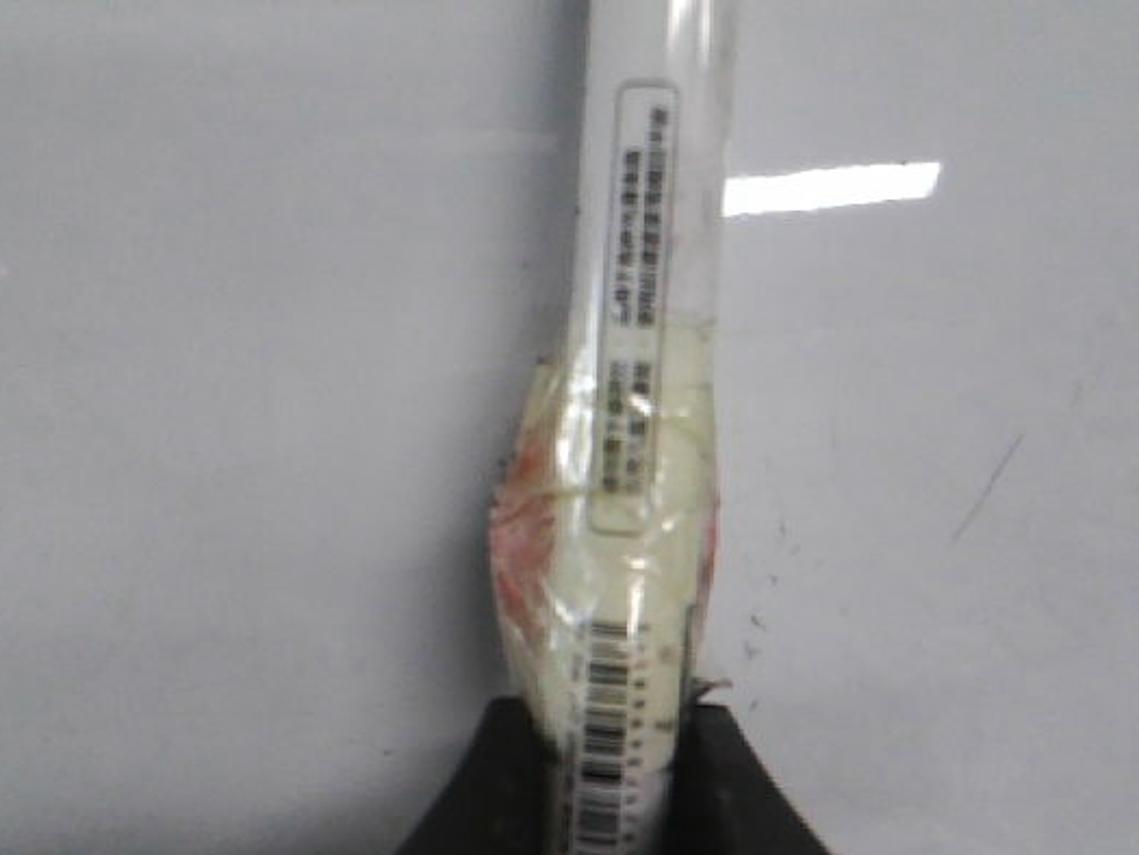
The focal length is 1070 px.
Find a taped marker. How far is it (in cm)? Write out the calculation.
Location: (617, 586)
Opposite edges: (504, 480), (716, 495)
Size in pixels = sqrt((716 - 504)**2 + (495 - 480)**2) = 213 px
Actual size ~ 2.1 cm
Distance from the camera = focal length * actual size / size in pixels = 1070 * 2.1 / 213 = 10.5 cm
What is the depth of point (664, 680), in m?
0.100
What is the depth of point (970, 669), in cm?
15.3
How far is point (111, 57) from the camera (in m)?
0.122
